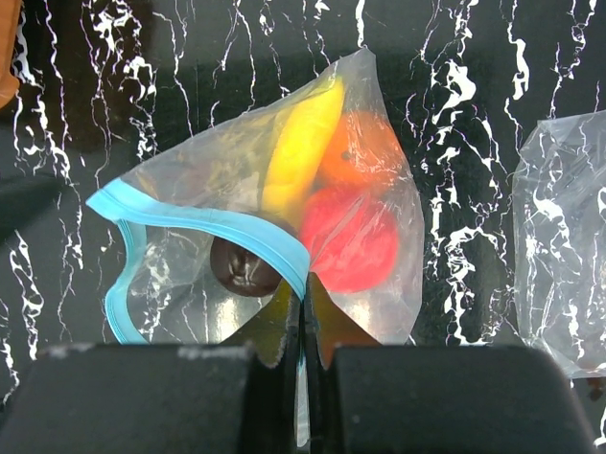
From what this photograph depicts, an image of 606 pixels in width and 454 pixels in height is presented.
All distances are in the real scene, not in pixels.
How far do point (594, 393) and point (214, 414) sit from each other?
45.1 centimetres

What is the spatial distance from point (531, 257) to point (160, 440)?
388 mm

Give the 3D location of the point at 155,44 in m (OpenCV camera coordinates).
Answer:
(-0.148, -0.184, 0.377)

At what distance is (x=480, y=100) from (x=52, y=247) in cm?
46.7

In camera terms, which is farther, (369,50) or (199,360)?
(369,50)

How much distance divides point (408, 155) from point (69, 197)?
14.08 inches

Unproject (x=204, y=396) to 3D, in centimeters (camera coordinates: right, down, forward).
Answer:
(-0.8, 1.4, 3.1)

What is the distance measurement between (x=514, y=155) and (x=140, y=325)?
1.359ft

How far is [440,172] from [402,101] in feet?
0.250

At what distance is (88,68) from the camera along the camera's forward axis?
15.30 inches

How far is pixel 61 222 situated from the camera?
16.08 inches

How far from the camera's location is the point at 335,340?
81 millimetres

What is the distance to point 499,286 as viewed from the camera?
35.3 centimetres

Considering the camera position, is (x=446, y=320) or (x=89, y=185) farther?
(x=89, y=185)

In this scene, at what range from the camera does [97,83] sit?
0.389 m

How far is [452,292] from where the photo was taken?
360mm

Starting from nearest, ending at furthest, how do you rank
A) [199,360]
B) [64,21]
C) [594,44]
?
[199,360] → [594,44] → [64,21]

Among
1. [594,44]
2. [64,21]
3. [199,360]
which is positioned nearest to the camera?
[199,360]

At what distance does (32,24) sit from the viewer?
393 mm

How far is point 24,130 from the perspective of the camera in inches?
15.93

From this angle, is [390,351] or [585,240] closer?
[390,351]

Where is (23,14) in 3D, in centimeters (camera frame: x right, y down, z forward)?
(-29.1, -22.1, 39.3)

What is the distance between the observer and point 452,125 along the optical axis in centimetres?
34.6
